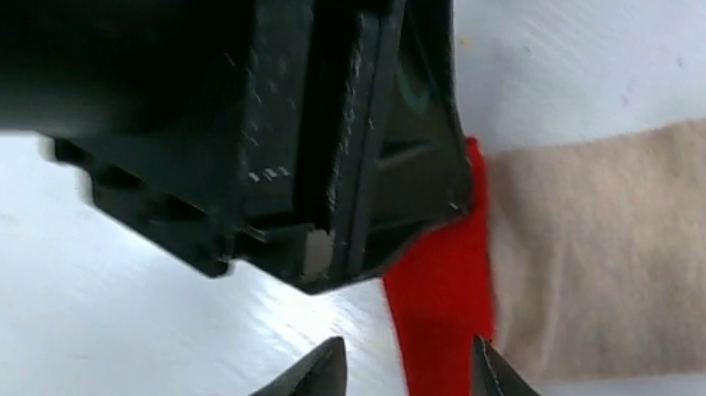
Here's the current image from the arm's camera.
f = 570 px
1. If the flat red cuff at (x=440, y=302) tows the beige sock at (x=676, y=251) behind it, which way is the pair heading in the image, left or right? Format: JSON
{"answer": "left"}
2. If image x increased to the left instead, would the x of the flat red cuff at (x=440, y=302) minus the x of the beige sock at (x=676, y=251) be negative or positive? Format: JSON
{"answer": "positive"}
